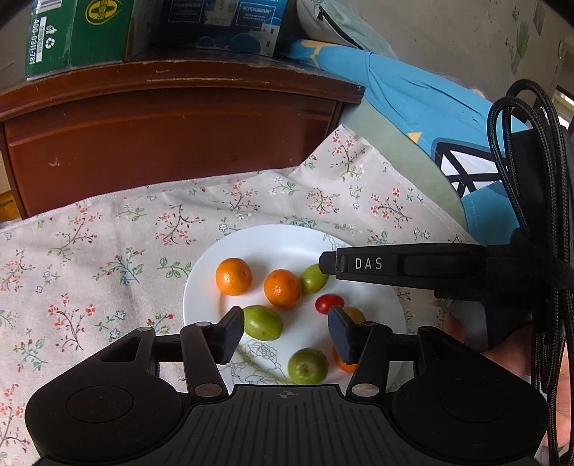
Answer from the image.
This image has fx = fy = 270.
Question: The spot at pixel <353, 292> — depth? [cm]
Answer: 26.6 cm

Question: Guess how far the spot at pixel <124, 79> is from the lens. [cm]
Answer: 17.8 cm

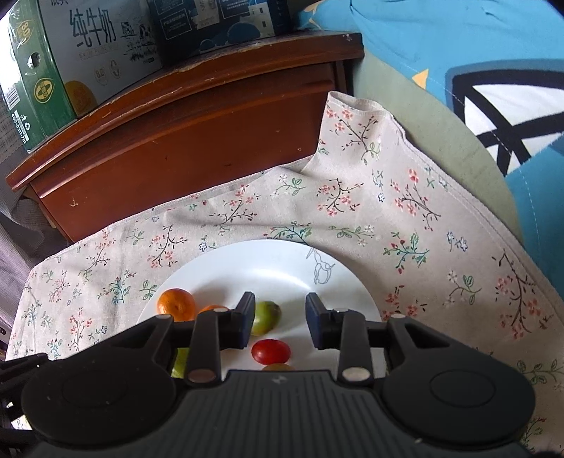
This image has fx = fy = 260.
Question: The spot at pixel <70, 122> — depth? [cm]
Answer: 20.1 cm

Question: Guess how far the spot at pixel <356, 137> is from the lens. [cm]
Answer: 24.1 cm

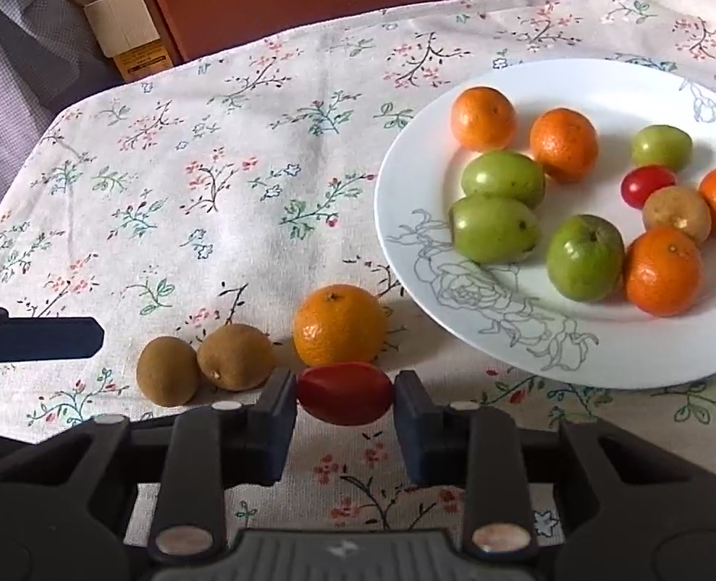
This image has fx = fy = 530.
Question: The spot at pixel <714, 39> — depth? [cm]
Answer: 27.5 cm

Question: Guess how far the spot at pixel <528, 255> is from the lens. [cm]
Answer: 20.4 cm

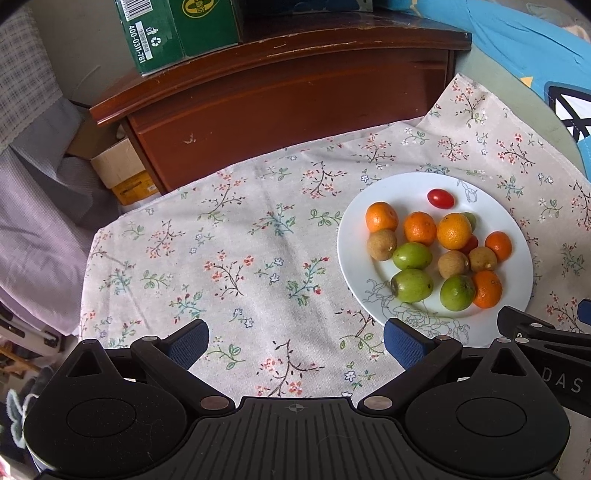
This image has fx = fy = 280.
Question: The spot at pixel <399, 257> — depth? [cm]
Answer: 22.3 cm

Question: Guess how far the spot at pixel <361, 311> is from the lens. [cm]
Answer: 22.7 cm

